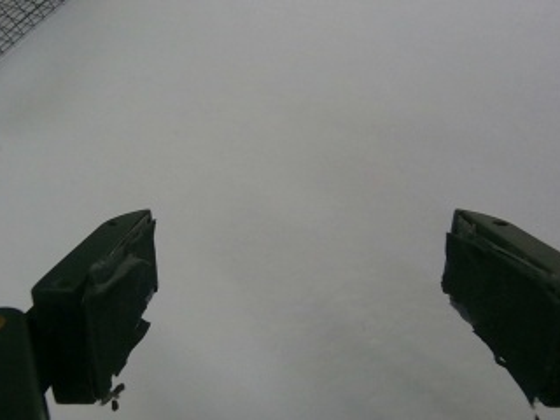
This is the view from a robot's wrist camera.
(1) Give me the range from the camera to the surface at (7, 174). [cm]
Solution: Approximately 25.6 centimeters.
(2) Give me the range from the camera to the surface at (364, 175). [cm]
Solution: Approximately 19.5 centimeters.
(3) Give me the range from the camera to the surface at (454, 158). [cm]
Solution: Approximately 19.0 centimeters.
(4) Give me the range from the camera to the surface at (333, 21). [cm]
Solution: Approximately 26.4 centimeters.
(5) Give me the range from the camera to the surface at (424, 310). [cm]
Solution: Approximately 15.7 centimeters.
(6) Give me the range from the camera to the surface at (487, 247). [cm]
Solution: Approximately 8.3 centimeters.
